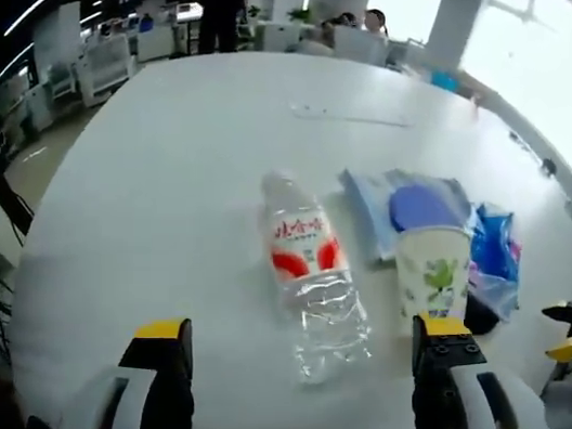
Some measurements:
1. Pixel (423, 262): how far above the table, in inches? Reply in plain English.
Pixel (423, 262) is 2.4 inches above the table.
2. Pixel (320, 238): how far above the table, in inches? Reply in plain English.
Measured up from the table, pixel (320, 238) is at 2.2 inches.
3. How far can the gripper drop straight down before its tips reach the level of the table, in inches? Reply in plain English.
To bring its tips level with the table, the hand must descend 2.0 inches.
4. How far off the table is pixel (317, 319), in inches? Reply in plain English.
Relative to the table, the height of pixel (317, 319) is 1.8 inches.
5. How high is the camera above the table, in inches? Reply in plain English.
The camera is 7.1 inches above the table.
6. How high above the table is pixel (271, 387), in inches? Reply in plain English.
Pixel (271, 387) is 0.0 inches above the table.
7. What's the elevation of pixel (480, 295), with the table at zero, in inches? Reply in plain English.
Measured up from the table, pixel (480, 295) is at 1.5 inches.
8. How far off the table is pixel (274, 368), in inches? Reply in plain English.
Relative to the table, the height of pixel (274, 368) is 0.0 inches.
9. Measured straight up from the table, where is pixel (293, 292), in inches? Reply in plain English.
Relative to the table, the height of pixel (293, 292) is 2.0 inches.
